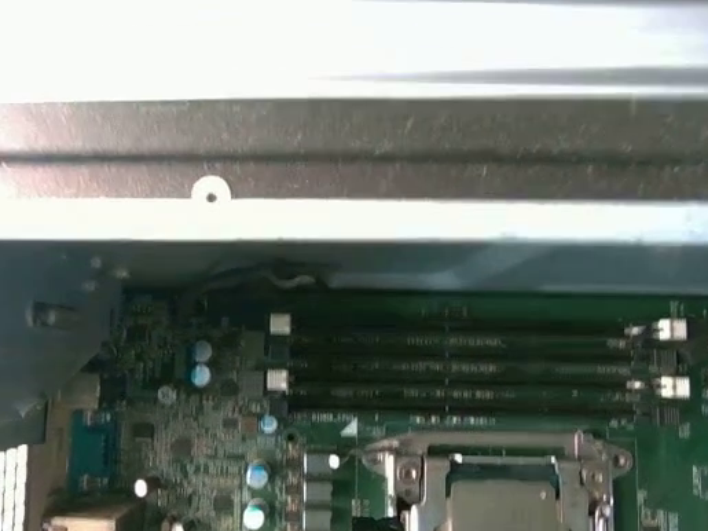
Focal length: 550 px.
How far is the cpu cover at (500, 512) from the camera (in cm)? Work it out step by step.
Physical size ≈ 7.9 cm
Edges: (396, 502), (612, 524)
Apparent size = √((612 - 396)² + (524 - 502)²) = 217 px
Depth = focal length · physical size / apparent size = 550 · 7.9 / 217 = 20.0 cm
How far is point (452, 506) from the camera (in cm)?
19.9
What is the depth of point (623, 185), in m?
0.070
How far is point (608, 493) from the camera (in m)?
0.200
